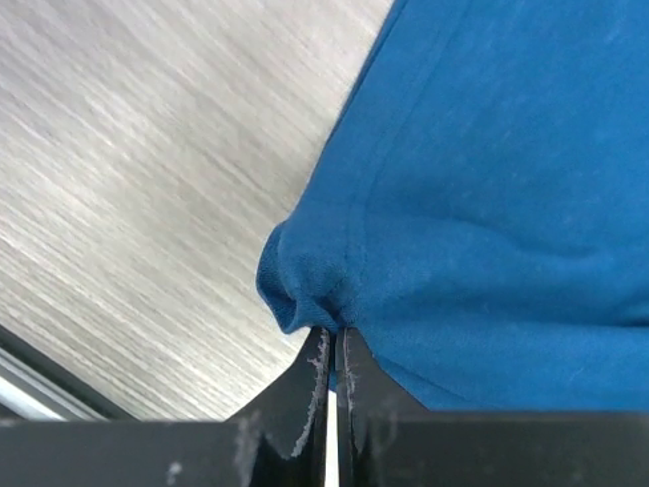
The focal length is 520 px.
**What depth does the camera see the point at x=359, y=265 at? I need it in inches. Answer in a sentence.**
Relative to the camera, the point at x=359, y=265 sits at a depth of 9.4 inches.

**What depth does the camera see the point at x=176, y=266 at? I need it in inches. Answer in a sentence.**
Relative to the camera, the point at x=176, y=266 sits at a depth of 9.2 inches.

**What depth does the camera see the point at x=133, y=282 at? I need it in inches. Answer in a sentence.**
Relative to the camera, the point at x=133, y=282 sits at a depth of 9.2 inches.

**What depth does the camera see the point at x=483, y=5 at? I need it in inches. Answer in a sentence.**
Relative to the camera, the point at x=483, y=5 sits at a depth of 9.0 inches.

**What depth does the camera see the point at x=521, y=245 at? I need it in inches. Answer in a sentence.**
Relative to the camera, the point at x=521, y=245 sits at a depth of 9.7 inches.

**What depth does the camera see the point at x=487, y=186 at? I need it in inches. Answer in a sentence.**
Relative to the camera, the point at x=487, y=186 sits at a depth of 9.5 inches.

**Estimate the distance between the camera and the point at x=500, y=258. I need it in inches. Answer in a sentence.**
From the viewpoint of this photo, the point at x=500, y=258 is 9.6 inches away.

